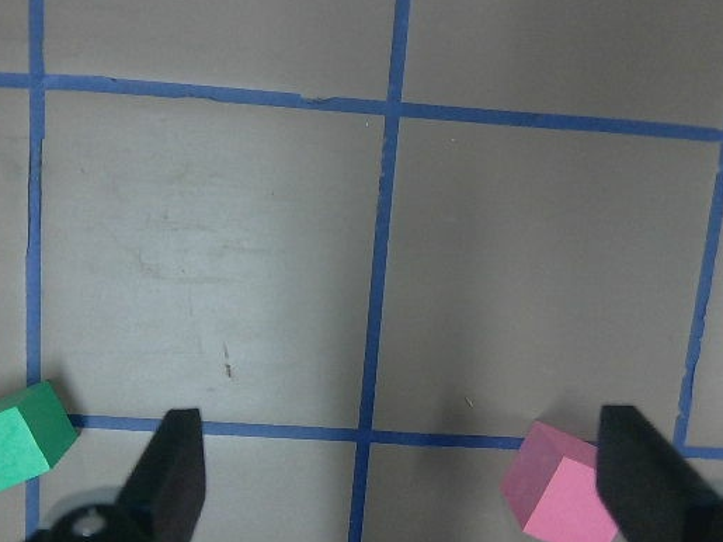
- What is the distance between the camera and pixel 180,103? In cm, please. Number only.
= 43.8
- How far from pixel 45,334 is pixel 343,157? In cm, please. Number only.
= 24.3
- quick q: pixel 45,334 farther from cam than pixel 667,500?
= yep
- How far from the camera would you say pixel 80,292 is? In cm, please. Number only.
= 45.6
